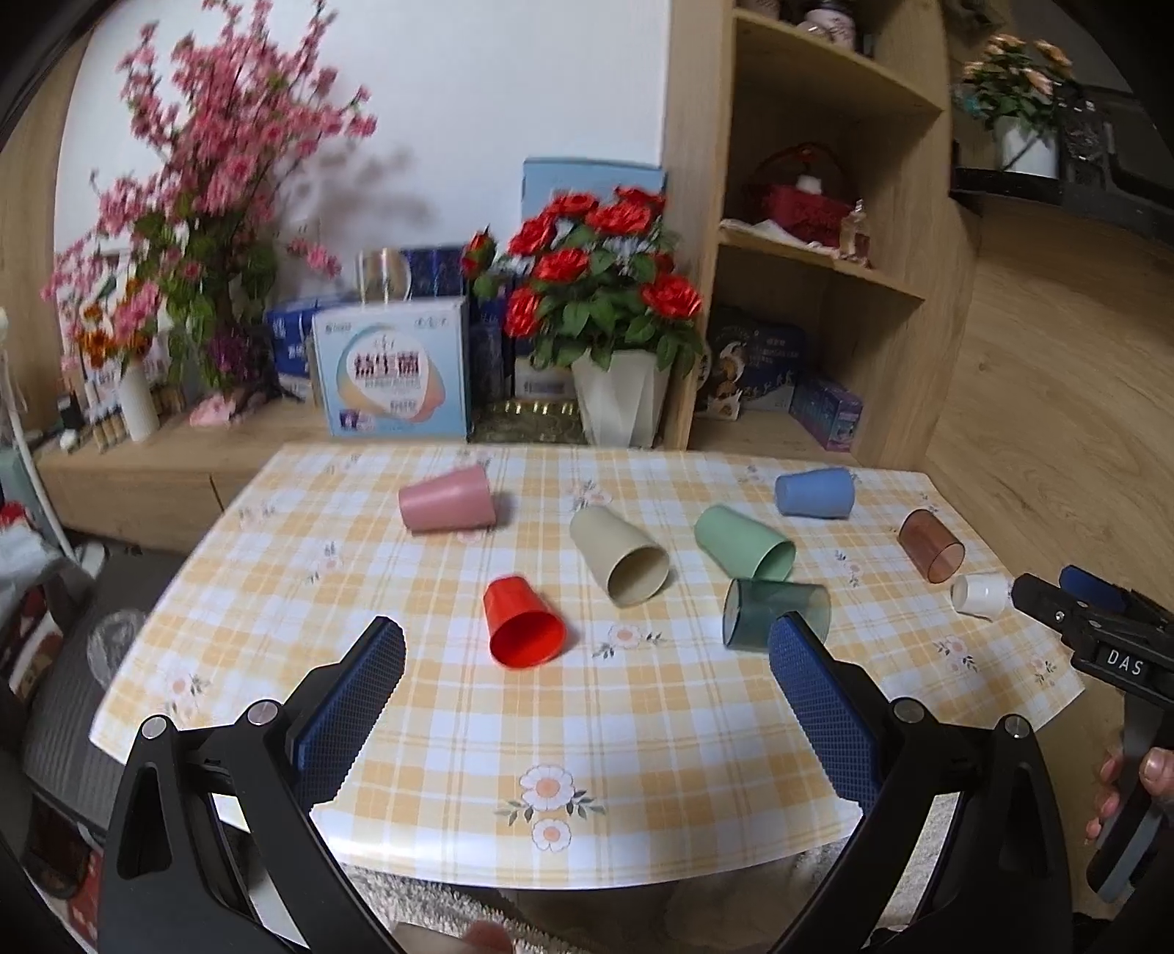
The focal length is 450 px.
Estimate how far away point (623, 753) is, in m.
0.301
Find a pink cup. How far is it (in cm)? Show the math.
Location: (454, 501)
Opposite edges: (439, 477), (453, 531)
Size in the image = √((453 − 439)² + (531 − 477)²) = 56 px
Real size ≈ 6.3 cm
Distance from the camera = focal length × real size ÷ size in the image = 450 × 6.3 ÷ 56 = 50.6 cm
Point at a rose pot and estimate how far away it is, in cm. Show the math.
Location: (621, 402)
Opposite edges: (578, 399), (664, 399)
Size in the image = 664 − 578 = 86 px
Real size ≈ 13.6 cm
Distance from the camera = focal length × real size ÷ size in the image = 450 × 13.6 ÷ 86 = 71.2 cm
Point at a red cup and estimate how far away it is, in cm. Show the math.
Location: (527, 634)
Opposite edges: (519, 576), (531, 667)
Size in the image = √((531 − 519)² + (667 − 576)²) = 92 px
Real size ≈ 8.1 cm
Distance from the camera = focal length × real size ÷ size in the image = 450 × 8.1 ÷ 92 = 39.6 cm
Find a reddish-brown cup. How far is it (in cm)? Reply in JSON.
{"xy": [935, 551], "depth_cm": 45.0}
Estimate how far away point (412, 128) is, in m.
0.684
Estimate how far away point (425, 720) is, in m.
0.310
